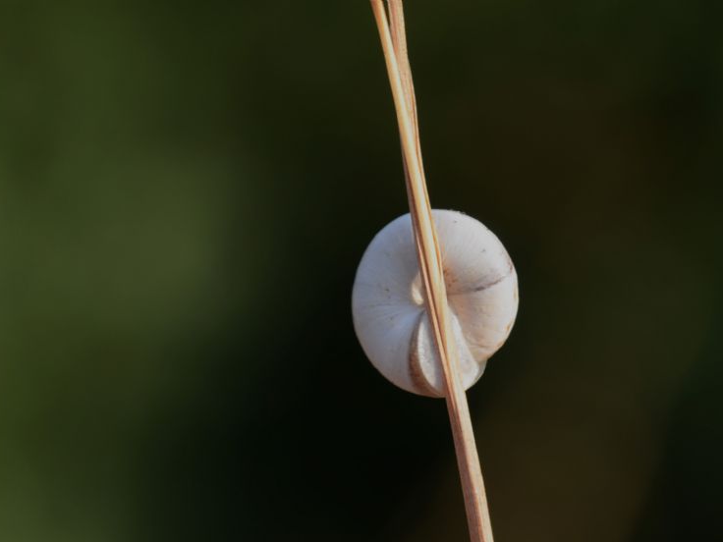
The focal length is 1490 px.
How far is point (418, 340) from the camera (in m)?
0.105
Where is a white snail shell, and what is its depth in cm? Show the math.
Pixel: (409, 316)
Endpoints: (380, 372), (487, 230)
Size in the image = √((487 − 380)² + (372 − 230)²) = 178 px
Real size ≈ 1.3 cm
Distance from the camera = focal length × real size / size in the image = 1490 × 1.3 / 178 = 10.9 cm
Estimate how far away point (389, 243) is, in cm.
10.8
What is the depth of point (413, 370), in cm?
10.5
